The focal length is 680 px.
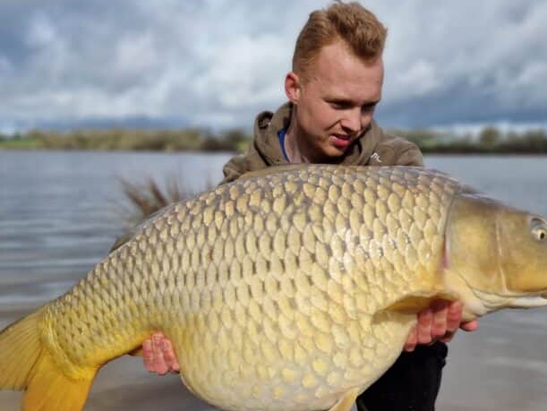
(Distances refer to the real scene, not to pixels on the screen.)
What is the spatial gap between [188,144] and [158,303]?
36.8m

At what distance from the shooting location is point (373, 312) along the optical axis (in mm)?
1159

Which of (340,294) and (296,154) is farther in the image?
(296,154)

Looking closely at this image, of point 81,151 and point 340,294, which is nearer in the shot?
point 340,294

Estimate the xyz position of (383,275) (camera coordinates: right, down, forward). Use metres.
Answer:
(0.19, 0.12, 1.16)

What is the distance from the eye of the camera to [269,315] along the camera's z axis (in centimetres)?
118

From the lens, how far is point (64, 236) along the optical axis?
685cm

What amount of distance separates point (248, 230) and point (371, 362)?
0.32m

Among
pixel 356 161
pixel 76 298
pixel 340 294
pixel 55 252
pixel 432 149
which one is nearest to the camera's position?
pixel 340 294

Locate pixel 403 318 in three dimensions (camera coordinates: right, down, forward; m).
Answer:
(0.23, 0.20, 1.20)

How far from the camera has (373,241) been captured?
1.16 metres

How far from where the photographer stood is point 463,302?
1.21m

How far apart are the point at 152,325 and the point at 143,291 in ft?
0.24

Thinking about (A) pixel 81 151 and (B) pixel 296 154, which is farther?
(A) pixel 81 151

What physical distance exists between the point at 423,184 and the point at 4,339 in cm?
94

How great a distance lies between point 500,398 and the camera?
245cm

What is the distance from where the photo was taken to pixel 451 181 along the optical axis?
124 cm

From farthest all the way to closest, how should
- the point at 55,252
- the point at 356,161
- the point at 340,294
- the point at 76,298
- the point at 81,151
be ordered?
1. the point at 81,151
2. the point at 55,252
3. the point at 356,161
4. the point at 76,298
5. the point at 340,294

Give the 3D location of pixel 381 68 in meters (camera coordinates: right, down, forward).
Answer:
(0.27, -0.35, 1.73)

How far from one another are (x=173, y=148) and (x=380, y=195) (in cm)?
3751

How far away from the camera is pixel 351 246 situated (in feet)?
3.82

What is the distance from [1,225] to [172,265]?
7137mm

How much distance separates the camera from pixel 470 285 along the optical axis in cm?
118
